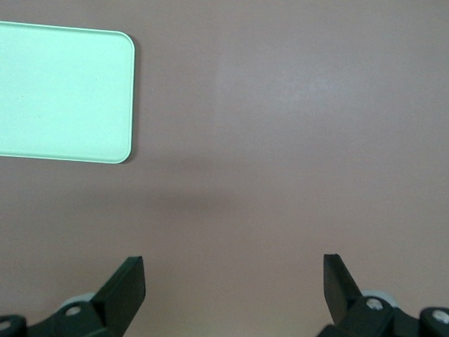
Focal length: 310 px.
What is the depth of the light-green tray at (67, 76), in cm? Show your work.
Actual size ≈ 26.4 cm
Edges: (63, 158), (67, 28)
Size in the image = √((67 - 63)² + (158 - 28)²) = 130 px
Depth = focal length × actual size / size in the image = 310 × 26.4 / 130 = 63.0 cm
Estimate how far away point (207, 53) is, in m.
0.617
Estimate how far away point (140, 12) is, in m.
0.605
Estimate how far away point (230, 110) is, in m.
0.629
